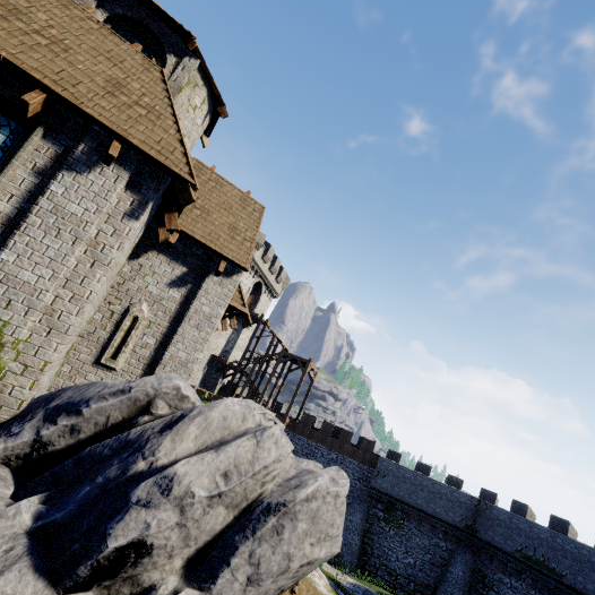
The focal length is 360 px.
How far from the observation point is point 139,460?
5.60m

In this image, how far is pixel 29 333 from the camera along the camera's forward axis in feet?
21.8

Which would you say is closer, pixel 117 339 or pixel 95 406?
pixel 95 406

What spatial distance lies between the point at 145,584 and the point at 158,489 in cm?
146

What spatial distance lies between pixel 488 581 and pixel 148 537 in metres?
30.2

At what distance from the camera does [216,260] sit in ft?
36.8

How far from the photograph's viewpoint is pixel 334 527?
6.56m

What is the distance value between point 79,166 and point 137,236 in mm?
2327

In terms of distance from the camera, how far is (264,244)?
132 feet

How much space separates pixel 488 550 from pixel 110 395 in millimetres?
30707

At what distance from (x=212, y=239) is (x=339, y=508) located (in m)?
8.01

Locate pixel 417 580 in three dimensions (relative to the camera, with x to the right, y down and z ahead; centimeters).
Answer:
(924, 2175, 2640)

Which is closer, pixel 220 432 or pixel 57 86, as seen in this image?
pixel 220 432

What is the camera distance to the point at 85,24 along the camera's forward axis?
880cm

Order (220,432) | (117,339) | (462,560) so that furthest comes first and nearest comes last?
(462,560)
(117,339)
(220,432)

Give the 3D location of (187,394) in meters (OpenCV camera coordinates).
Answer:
(-2.11, 1.87, 6.90)

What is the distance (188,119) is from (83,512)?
40.1ft

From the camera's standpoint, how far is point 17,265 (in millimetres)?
6503

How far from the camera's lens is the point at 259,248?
38.6 m

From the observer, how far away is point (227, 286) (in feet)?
37.1

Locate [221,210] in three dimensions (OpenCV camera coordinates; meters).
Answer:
(-2.51, -2.82, 12.20)

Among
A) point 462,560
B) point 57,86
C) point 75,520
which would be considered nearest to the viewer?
point 75,520

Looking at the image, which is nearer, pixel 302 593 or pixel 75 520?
pixel 75 520
